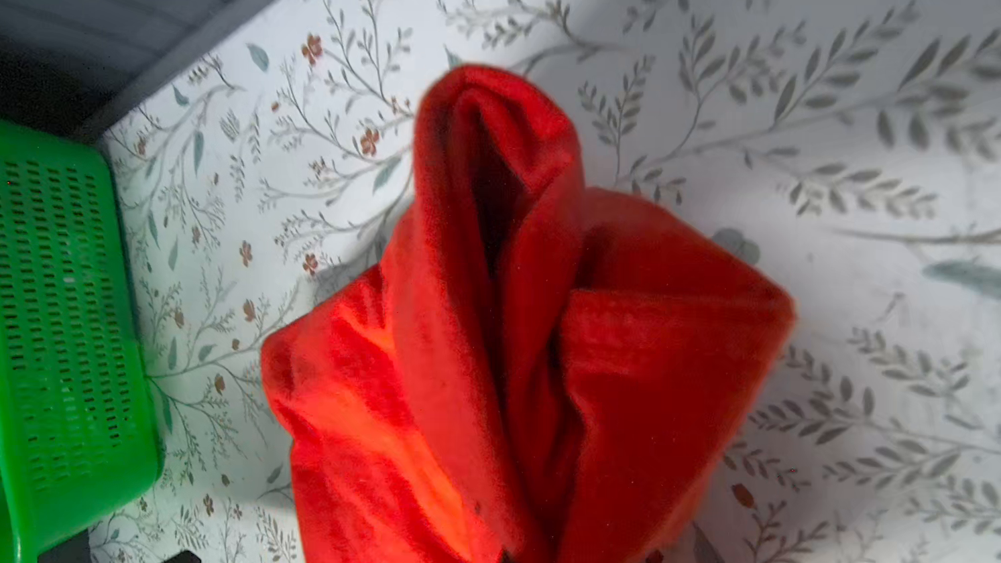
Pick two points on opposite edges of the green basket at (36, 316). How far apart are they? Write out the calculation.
Real size ≈ 31.3 cm
Opposite edges: (46, 551), (54, 136)
Size in the image = √((54 - 46)² + (551 - 136)²) = 415 px
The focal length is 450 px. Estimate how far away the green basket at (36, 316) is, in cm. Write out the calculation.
Distance from the camera = focal length · real size / size in the image = 450 · 31.3 / 415 = 33.9 cm
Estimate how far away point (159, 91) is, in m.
0.371
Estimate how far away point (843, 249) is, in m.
0.159
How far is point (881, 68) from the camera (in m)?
0.150
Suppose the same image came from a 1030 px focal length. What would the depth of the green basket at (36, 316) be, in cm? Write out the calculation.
Distance from the camera = focal length · real size / size in the image = 1030 · 31.3 / 415 = 77.7 cm
